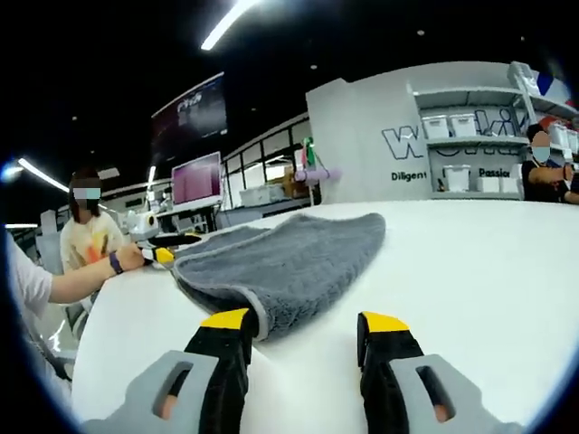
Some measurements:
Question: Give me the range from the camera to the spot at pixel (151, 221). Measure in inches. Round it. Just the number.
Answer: 15

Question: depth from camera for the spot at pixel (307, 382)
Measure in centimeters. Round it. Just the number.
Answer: 9

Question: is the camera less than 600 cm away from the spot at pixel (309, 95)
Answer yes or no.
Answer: yes

